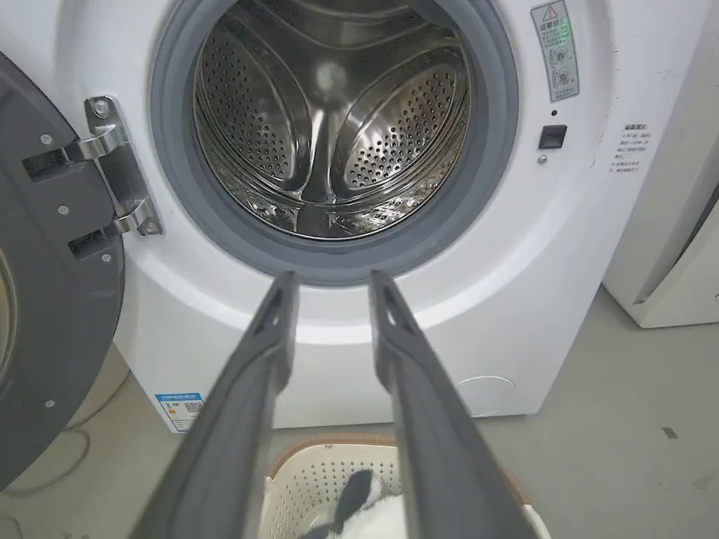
**Question:** Determine whether the point at 121,60 is positioned at a distance of less than 12 cm from the camera.
[A] Yes
[B] No
**Answer:** B

**Question:** Could you check which is nearer to the camera, the point at 54,488 or the point at 593,251?
[A] the point at 54,488
[B] the point at 593,251
**Answer:** B

**Question:** In this picture, how far from the camera is the porthole at 332,120?
[A] 97 cm
[B] 136 cm
[C] 69 cm
[D] 191 cm
**Answer:** C

**Question:** whether the point at 696,123 is farther from the viewer than the point at 583,264
[A] Yes
[B] No
**Answer:** A

**Question:** camera to the point at 652,394 distance pls
[A] 125 cm
[B] 67 cm
**Answer:** B

